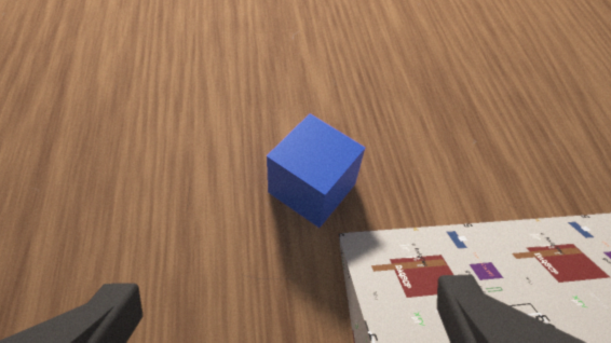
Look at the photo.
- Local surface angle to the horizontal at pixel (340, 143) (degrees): 0°
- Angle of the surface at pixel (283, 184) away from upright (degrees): 0°
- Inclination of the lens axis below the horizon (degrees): 57°
